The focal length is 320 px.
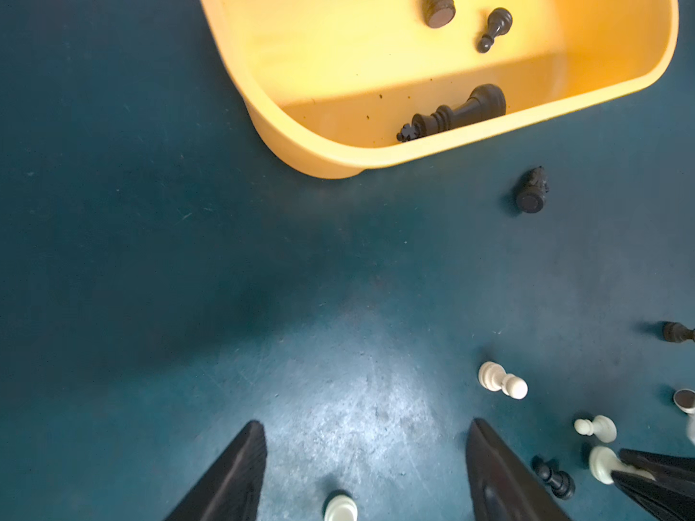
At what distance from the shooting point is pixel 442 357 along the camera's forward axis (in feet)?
0.619

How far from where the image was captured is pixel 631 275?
0.236m

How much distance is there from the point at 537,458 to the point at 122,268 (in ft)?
0.855

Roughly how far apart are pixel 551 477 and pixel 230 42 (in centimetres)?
27.2

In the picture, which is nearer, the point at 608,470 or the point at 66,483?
the point at 66,483

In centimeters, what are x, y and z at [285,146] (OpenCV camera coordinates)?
(-2.4, -4.2, 13.0)

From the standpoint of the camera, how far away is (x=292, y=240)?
6.63 inches

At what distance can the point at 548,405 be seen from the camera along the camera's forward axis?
0.685 feet

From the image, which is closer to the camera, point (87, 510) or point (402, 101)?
point (87, 510)

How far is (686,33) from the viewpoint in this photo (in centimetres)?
26.7

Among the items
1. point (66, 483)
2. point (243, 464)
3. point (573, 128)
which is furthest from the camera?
point (573, 128)

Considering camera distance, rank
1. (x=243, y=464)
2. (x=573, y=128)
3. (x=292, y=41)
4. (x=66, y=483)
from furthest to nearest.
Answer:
(x=573, y=128), (x=292, y=41), (x=66, y=483), (x=243, y=464)

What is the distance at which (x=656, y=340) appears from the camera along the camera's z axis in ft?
0.791

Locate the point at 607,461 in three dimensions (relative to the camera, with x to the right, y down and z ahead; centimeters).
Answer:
(18.0, 13.0, 21.1)

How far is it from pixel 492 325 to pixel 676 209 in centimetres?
20.7

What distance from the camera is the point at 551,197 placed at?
8.55 inches

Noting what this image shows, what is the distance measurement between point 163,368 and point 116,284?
0.040 m

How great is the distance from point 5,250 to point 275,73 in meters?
0.136

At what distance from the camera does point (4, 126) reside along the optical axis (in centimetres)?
14.0

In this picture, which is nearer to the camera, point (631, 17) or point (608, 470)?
point (631, 17)

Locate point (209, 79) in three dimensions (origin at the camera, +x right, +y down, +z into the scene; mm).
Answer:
(-67, -83, 161)

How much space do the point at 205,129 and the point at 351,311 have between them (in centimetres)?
11.2

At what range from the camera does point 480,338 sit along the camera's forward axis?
0.644 feet
